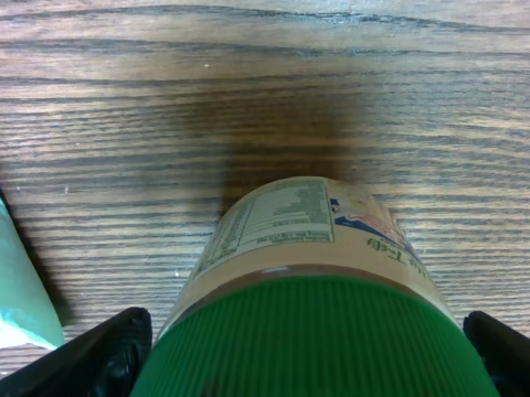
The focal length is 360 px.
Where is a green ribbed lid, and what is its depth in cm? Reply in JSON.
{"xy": [308, 335], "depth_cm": 5.3}
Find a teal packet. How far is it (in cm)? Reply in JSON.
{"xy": [7, 310], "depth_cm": 10.9}
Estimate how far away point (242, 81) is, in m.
0.106
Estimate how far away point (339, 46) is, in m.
0.104
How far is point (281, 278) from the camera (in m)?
0.063
